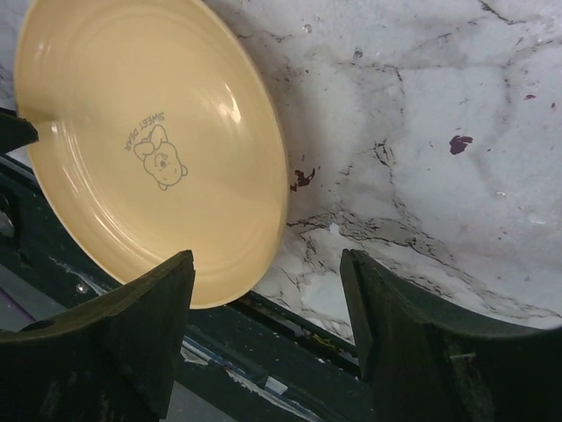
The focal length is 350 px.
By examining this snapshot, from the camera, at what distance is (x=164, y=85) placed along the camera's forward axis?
0.650 ft

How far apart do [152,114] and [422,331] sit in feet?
0.648

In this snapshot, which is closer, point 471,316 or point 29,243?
point 471,316

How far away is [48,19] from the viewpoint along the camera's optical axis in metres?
0.192

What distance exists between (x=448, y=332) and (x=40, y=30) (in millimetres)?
252

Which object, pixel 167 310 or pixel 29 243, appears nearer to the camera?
pixel 167 310

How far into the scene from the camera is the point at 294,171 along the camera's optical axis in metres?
0.192

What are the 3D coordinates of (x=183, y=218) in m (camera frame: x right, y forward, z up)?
(-0.067, 0.232, -0.003)

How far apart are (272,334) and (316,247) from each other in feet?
0.288

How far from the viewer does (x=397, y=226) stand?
18.0 cm

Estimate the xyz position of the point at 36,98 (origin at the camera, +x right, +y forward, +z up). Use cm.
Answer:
(-16.3, 22.5, 7.6)

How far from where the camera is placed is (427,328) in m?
0.068

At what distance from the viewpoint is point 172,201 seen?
0.760ft

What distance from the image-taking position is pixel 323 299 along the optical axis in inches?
8.62

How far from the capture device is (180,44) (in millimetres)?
180

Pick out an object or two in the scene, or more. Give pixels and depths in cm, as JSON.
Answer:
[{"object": "rim without contact", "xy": [268, 258], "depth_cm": 18.4}]

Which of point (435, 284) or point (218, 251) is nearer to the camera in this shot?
point (435, 284)

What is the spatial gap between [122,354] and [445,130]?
150 millimetres
